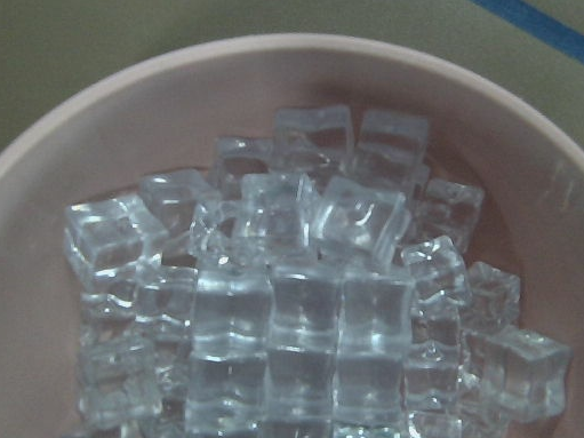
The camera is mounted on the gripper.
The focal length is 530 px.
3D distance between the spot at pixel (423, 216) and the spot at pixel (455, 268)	22mm
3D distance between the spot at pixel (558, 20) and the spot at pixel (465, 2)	46mm
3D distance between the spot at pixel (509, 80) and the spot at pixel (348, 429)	173mm
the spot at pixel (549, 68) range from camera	246mm
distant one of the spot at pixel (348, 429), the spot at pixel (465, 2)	the spot at pixel (465, 2)
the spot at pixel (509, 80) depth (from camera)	242mm
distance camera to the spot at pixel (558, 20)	247mm
